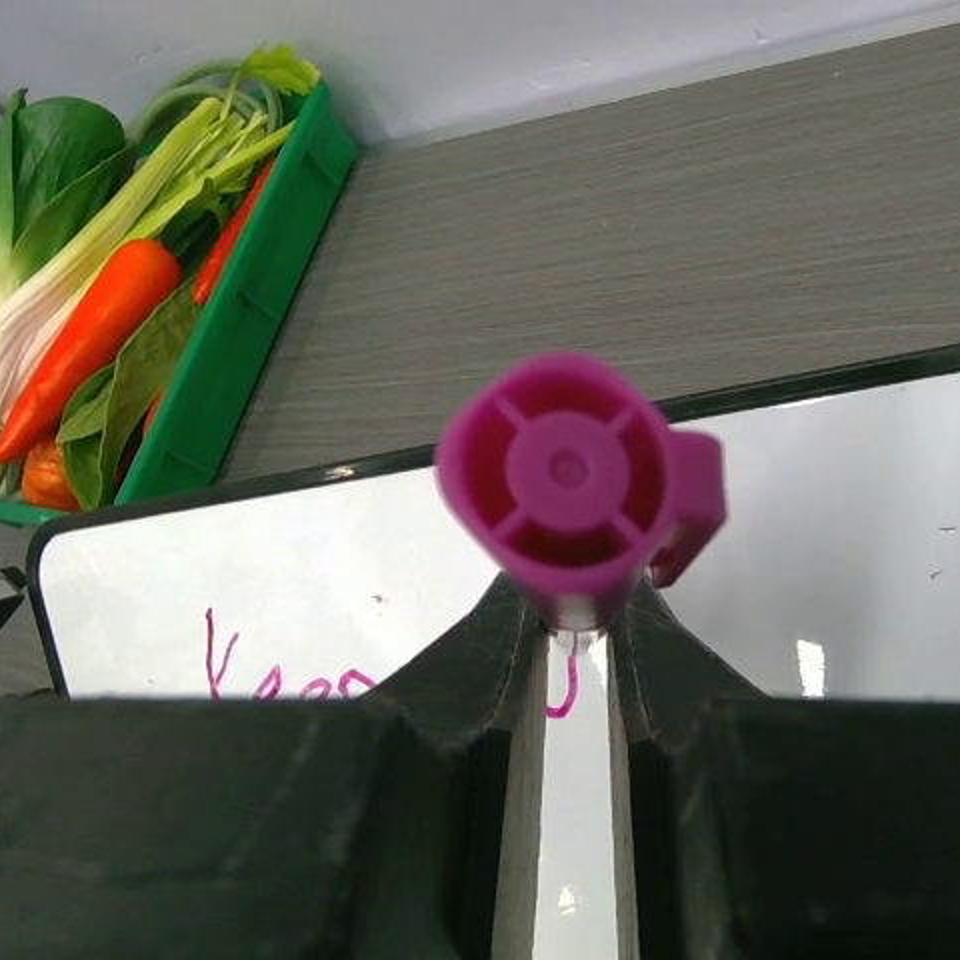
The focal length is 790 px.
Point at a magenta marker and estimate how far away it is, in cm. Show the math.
Location: (565, 471)
Edge pixels: (494, 559), (661, 416)
Apparent size = √((661 - 494)² + (559 - 416)²) = 220 px
True size ≈ 1.7 cm
Depth = focal length × true size / apparent size = 790 × 1.7 / 220 = 6.1 cm
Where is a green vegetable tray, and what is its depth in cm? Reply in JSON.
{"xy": [179, 459], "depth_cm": 49.4}
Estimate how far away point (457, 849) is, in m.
0.056
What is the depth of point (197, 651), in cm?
25.3
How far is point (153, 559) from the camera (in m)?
0.254
